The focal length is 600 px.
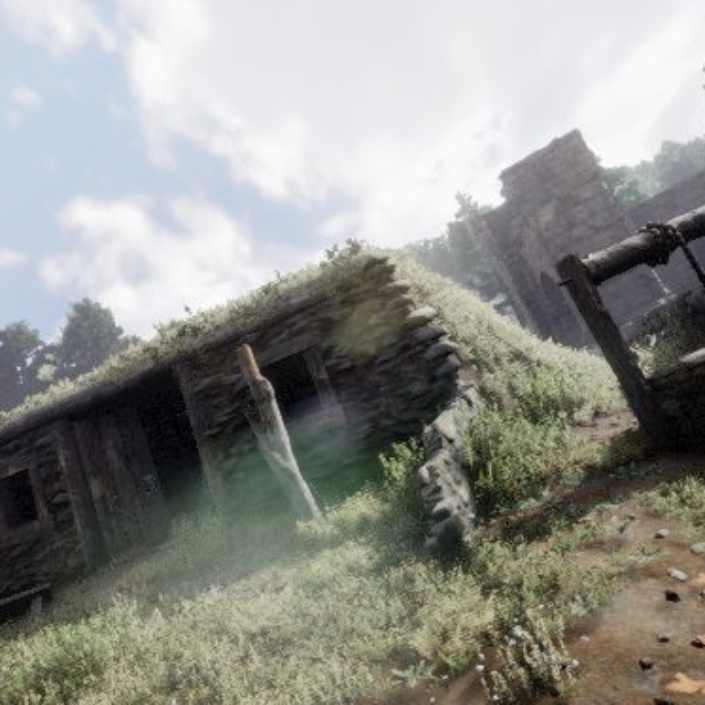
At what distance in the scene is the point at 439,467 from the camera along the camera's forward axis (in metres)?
5.03

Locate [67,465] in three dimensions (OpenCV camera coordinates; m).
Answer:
(-4.65, 1.87, 9.77)

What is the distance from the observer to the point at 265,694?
324cm

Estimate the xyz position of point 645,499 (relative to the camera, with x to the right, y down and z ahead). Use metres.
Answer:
(2.12, 1.07, 4.35)

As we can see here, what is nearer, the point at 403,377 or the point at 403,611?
the point at 403,611

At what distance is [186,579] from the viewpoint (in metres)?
6.82

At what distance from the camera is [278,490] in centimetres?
846

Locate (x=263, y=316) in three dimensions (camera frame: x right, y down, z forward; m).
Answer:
(-1.26, -0.49, 8.61)

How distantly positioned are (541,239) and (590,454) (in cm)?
1972

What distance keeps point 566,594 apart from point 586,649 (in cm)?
47

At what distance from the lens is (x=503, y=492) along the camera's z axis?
17.4 feet

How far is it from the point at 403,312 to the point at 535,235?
17613 mm

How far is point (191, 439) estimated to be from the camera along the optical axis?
639 inches

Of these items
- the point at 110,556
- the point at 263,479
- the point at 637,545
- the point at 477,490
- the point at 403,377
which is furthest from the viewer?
the point at 110,556

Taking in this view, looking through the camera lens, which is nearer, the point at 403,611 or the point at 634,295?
the point at 403,611

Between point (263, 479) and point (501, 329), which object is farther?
point (501, 329)

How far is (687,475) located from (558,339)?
2545cm

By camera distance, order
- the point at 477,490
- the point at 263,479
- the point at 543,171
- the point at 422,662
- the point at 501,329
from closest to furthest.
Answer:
the point at 422,662
the point at 477,490
the point at 263,479
the point at 501,329
the point at 543,171

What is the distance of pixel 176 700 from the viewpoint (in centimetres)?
400

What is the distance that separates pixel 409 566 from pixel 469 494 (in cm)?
95

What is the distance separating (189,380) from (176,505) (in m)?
4.14

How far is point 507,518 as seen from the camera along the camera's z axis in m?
4.98

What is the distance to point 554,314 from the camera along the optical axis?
27.8m
